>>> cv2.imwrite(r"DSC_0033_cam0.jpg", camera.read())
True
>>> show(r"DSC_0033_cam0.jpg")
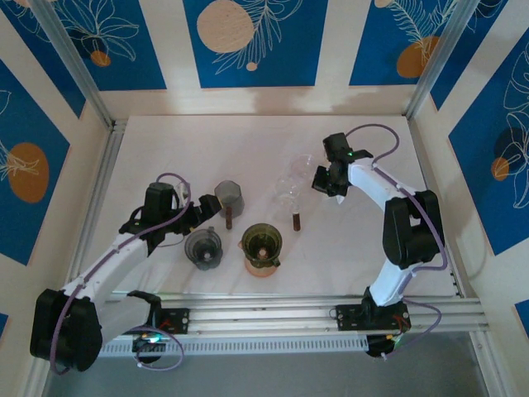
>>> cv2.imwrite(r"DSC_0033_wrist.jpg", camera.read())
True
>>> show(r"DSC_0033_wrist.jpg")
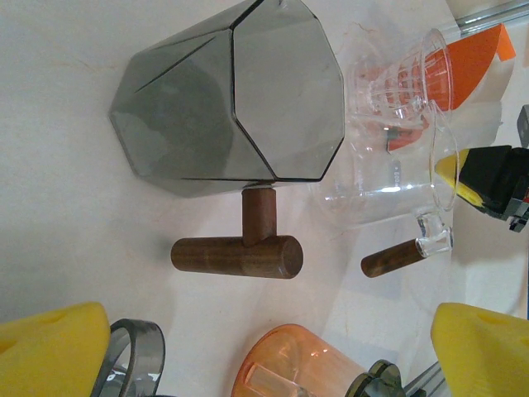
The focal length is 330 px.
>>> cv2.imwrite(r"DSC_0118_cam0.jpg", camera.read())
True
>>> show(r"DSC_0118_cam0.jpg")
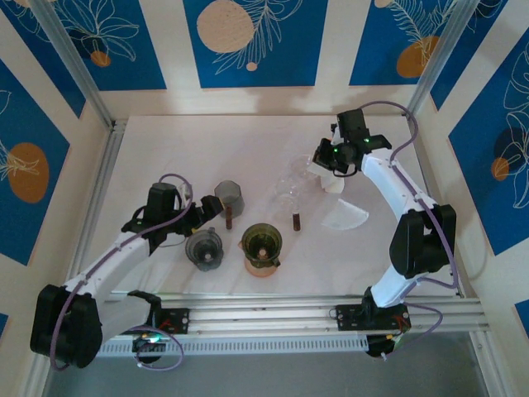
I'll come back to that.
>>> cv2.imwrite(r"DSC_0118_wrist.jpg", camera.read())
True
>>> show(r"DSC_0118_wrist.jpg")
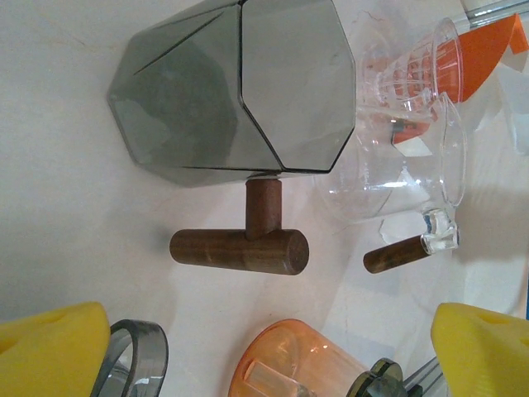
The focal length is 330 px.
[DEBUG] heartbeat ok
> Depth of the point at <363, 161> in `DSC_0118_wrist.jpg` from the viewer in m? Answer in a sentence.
That's 0.301 metres.
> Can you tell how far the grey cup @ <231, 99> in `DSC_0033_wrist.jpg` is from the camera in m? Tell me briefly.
0.118 metres, roughly.
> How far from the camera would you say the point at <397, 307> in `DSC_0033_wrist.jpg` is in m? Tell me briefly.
Looks like 0.472 metres.
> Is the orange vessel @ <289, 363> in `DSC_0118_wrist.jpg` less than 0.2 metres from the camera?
No.
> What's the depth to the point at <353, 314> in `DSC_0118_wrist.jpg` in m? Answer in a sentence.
Its depth is about 0.371 metres.
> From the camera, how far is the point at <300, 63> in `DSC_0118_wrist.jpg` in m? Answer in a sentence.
That's 0.131 metres.
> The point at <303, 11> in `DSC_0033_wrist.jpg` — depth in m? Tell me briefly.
About 0.147 metres.
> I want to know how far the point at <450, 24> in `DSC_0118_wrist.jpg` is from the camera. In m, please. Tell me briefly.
About 0.321 metres from the camera.
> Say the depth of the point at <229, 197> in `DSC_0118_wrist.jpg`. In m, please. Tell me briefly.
0.229 metres from the camera.
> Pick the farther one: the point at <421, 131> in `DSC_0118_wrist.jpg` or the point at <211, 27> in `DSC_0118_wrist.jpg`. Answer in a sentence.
My answer is the point at <421, 131> in `DSC_0118_wrist.jpg`.
